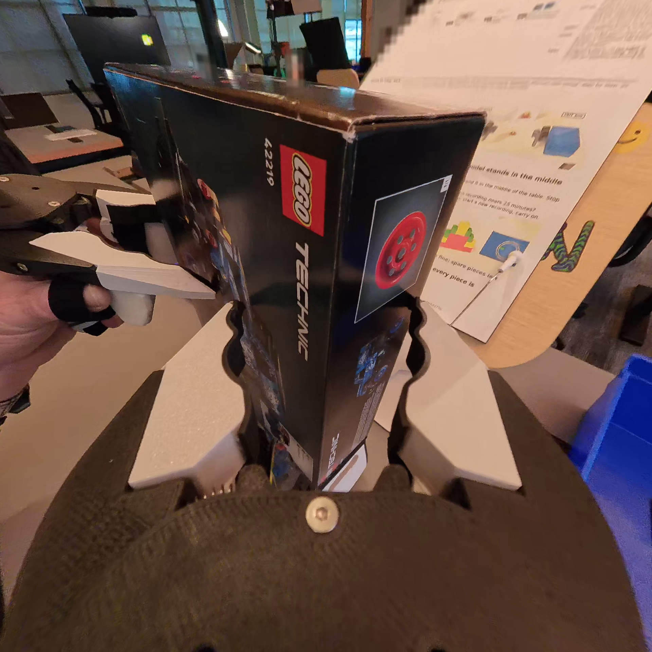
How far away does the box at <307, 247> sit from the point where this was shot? 9.1 cm
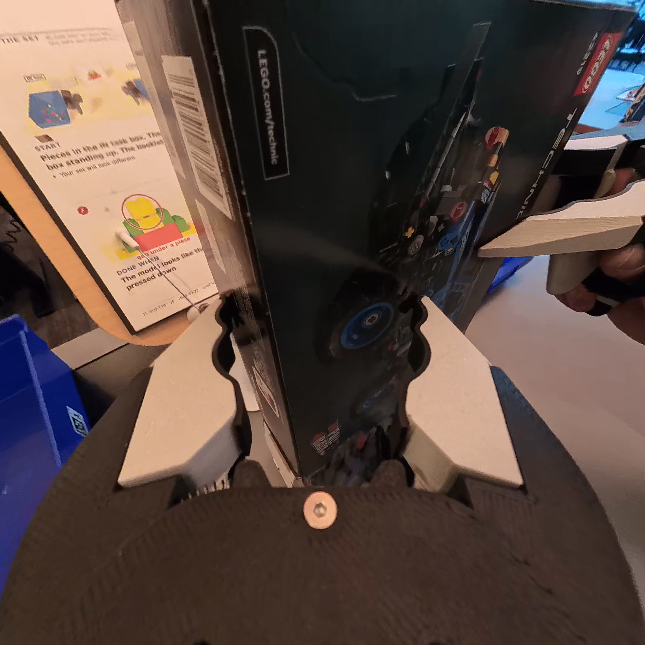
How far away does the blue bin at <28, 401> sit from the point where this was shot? 36.9 cm
